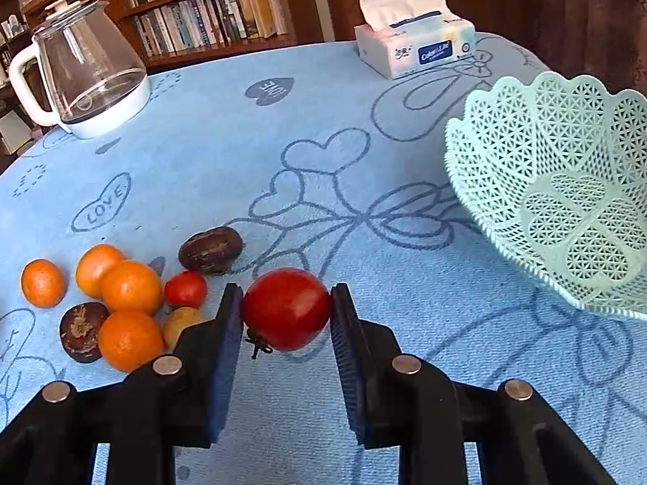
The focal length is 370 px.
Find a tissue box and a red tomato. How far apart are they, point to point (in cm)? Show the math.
Tissue box: at (414, 44), depth ≈ 37.3 cm
Red tomato: at (286, 307), depth ≈ 11.0 cm
Difference across the image ≈ 25.4 cm
Depth difference = 37.3 − 11.0 = 26.3 cm
Distance = √(difference across the image² + depth difference²) = √(25.4² + 26.3²) = 36.6 cm
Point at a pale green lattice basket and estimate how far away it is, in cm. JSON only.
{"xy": [590, 199], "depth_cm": 19.7}
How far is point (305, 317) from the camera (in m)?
0.11
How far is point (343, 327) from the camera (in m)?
0.09
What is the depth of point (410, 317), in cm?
18.5
